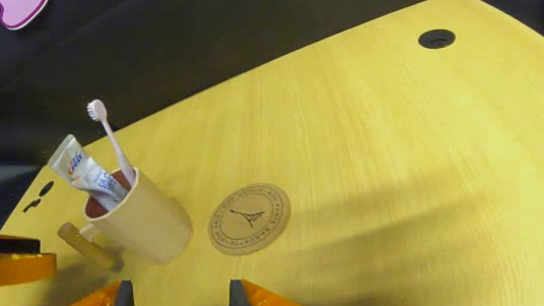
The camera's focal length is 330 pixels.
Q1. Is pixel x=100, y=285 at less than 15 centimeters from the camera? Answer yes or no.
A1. no

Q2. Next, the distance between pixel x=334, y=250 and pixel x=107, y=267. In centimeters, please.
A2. That's roughly 24.1 centimeters.

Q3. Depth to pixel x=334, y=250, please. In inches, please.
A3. It's 9.8 inches away.

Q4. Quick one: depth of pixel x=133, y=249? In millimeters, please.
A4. 284 millimeters, roughly.

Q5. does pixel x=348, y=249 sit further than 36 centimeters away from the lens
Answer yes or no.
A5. no

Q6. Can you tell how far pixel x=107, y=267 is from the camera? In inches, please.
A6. I'd say 12.0 inches.

